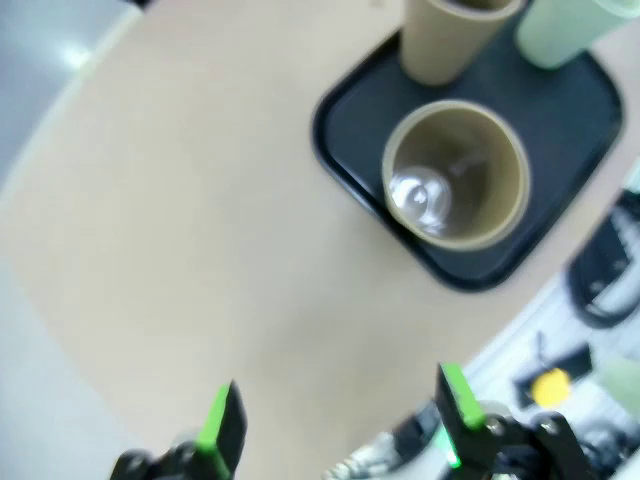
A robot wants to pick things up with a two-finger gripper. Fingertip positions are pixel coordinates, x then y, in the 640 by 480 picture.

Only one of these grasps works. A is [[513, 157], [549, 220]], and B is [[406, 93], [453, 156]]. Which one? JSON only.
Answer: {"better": "B", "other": "finger_hits_object"}

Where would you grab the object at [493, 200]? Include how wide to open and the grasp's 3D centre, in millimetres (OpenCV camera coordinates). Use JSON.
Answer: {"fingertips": [[381, 143], [453, 254]], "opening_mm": 90, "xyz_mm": [66, -31, 239]}

